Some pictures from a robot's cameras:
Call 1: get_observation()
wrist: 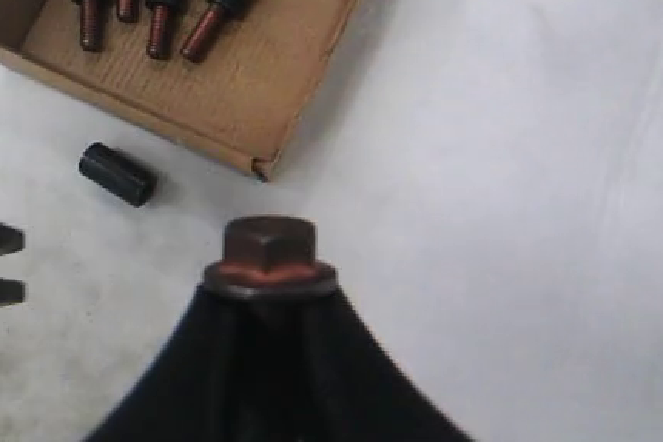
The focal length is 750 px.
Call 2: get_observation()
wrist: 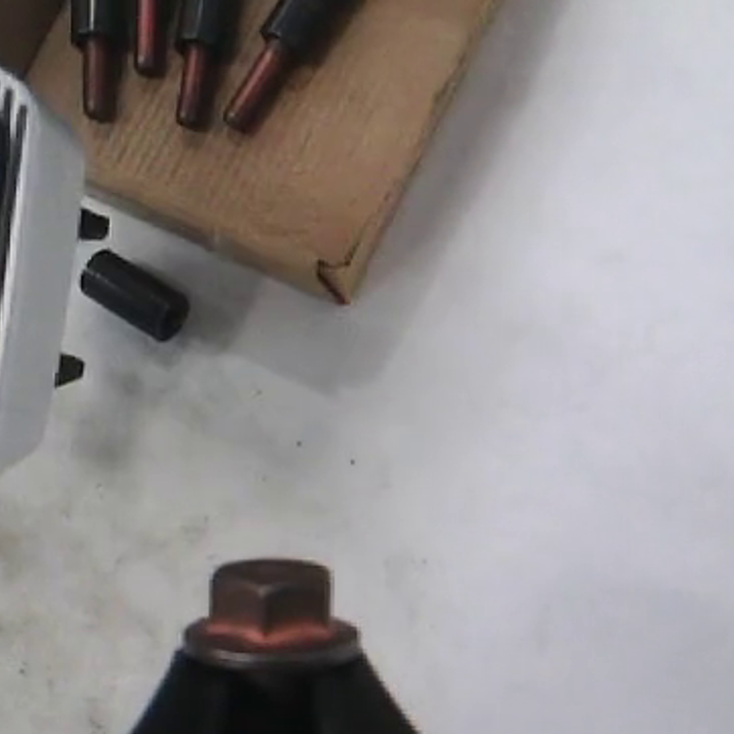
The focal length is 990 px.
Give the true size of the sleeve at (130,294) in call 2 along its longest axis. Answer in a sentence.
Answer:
The longest measurement of the sleeve at (130,294) in call 2 is around 38 millimetres.
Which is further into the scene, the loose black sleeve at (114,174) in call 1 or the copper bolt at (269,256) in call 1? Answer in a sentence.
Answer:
Of the loose black sleeve at (114,174) in call 1 and the copper bolt at (269,256) in call 1, the one sitting further away is the loose black sleeve.
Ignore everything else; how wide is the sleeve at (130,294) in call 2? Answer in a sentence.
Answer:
Side to side, the width of the sleeve at (130,294) in call 2 is about 18 millimetres.
